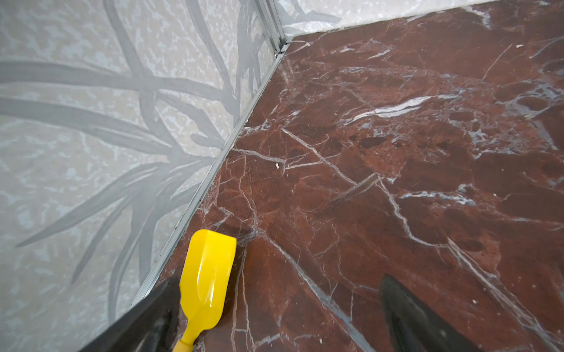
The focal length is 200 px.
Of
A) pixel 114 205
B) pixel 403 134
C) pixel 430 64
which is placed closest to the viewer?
pixel 403 134

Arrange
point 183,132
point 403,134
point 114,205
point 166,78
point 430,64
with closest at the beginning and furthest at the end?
point 403,134 → point 430,64 → point 114,205 → point 166,78 → point 183,132

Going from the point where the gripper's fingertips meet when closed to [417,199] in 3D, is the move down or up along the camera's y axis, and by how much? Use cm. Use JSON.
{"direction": "up", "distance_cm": 2.8}

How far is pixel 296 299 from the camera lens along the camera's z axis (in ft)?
0.614

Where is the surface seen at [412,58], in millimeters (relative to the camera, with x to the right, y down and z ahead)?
(182, -151, 272)

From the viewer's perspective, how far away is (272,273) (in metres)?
0.207

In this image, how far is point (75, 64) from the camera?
0.735 feet

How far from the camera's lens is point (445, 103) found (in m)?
0.223

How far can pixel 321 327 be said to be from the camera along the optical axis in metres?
0.170

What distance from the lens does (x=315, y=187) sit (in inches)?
9.23

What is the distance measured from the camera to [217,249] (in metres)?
0.217

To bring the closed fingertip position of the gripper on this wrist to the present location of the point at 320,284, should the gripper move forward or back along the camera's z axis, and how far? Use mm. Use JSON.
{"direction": "forward", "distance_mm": 90}

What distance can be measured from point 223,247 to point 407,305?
18.1 cm

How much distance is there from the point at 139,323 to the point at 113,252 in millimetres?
296

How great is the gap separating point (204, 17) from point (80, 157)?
0.274 m

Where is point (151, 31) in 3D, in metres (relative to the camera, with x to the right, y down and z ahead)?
(-0.182, -0.188, 0.277)

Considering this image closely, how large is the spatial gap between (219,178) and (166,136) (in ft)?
0.367

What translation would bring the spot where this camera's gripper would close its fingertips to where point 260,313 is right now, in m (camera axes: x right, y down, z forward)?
(-0.020, 0.077, 0.098)

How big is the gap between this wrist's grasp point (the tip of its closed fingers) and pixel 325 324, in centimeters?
10.9

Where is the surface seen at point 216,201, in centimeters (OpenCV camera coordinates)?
(-9.3, 3.6, 28.4)

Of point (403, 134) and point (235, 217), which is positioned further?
point (235, 217)

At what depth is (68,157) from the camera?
0.763ft

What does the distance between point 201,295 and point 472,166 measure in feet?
0.949

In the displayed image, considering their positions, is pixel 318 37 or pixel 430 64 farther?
pixel 318 37

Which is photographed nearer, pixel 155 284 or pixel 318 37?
pixel 155 284

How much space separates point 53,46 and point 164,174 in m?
0.181

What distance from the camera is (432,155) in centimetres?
20.2
